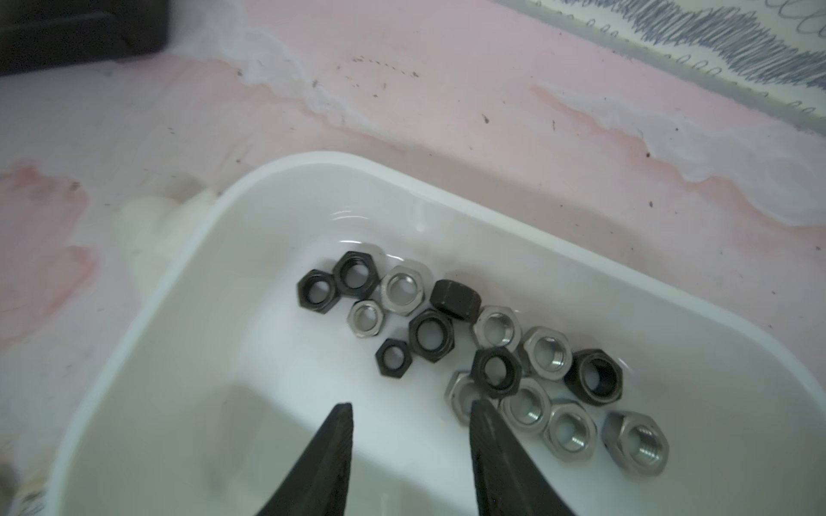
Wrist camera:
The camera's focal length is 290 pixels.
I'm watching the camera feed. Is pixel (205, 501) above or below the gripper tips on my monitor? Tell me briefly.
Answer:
Pixel (205, 501) appears below the gripper tips in the camera image.
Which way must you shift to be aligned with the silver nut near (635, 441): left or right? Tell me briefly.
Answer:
right
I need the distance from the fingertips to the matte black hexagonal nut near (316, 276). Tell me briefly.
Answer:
Distance is 3.6 inches.
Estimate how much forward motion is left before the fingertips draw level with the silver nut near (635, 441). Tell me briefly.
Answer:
About 1.2 inches along the axis.
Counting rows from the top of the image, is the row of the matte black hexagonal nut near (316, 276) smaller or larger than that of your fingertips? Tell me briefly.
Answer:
The row number is smaller for the matte black hexagonal nut near (316, 276).
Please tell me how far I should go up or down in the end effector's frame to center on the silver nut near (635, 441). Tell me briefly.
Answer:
Shift 2.4 inches down.
